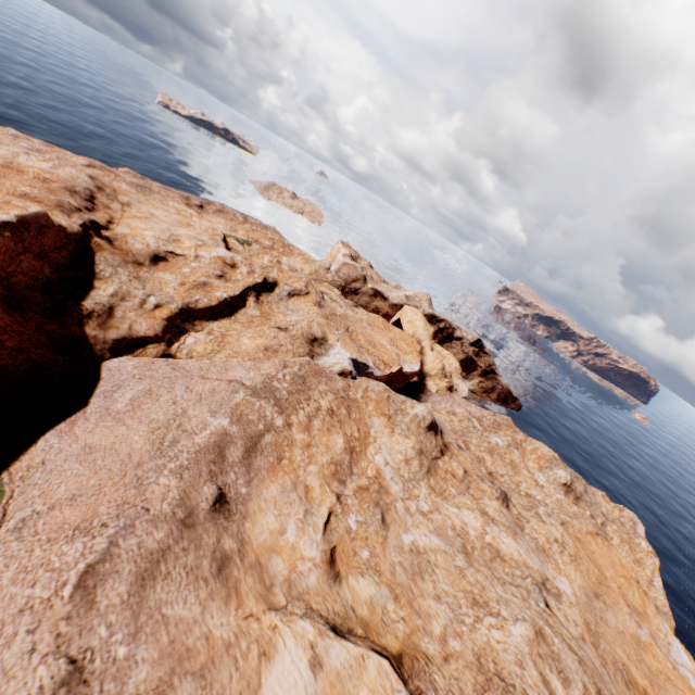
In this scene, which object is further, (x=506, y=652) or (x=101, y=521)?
(x=506, y=652)

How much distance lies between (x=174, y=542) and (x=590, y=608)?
2623 cm

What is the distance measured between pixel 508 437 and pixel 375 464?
30.1 metres

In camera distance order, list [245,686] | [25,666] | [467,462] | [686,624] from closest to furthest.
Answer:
[25,666] < [245,686] < [467,462] < [686,624]

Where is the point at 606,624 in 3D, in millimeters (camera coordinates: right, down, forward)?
(16839, 18040, 22594)

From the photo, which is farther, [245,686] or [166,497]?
[166,497]

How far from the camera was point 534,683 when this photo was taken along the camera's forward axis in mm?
14852

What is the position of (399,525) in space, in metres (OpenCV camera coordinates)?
(3.17, 10.91, 21.36)

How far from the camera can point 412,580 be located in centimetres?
1839

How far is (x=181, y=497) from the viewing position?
14.8 meters

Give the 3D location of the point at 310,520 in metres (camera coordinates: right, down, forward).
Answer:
(-1.95, 9.02, 18.09)

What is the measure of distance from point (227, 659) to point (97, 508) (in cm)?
755

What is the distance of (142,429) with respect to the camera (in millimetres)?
18250

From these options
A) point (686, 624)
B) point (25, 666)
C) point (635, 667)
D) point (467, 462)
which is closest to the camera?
point (25, 666)

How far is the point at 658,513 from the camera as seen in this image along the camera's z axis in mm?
73500

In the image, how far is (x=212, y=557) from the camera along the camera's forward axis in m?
13.8

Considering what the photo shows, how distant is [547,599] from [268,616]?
57.8 ft

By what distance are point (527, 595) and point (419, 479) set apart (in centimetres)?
897

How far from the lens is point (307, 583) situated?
15.8 meters

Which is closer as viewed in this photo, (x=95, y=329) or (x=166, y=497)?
(x=166, y=497)

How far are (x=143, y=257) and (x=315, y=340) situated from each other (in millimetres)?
17024

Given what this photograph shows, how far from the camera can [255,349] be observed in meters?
28.8

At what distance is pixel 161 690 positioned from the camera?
10016 mm
